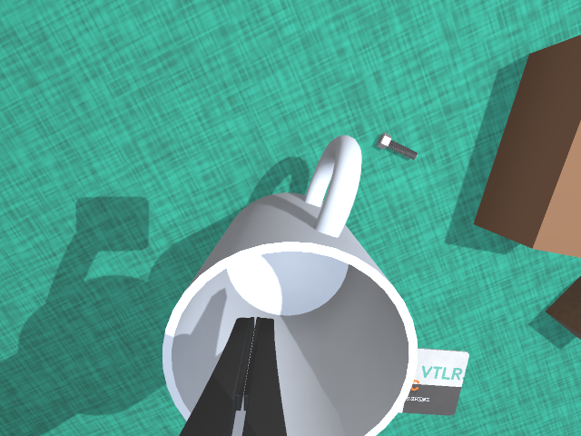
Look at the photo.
Q: Less than 400 millimetres between the lens and the bolt located at (395, 146)?
A: yep
Q: What's the camera depth reading for the block located at (540, 157)? In mm, please. Digits only.
A: 161
Q: Say whether point (19, 58) is located less than 300 millimetres from the camera that shot this.
A: yep
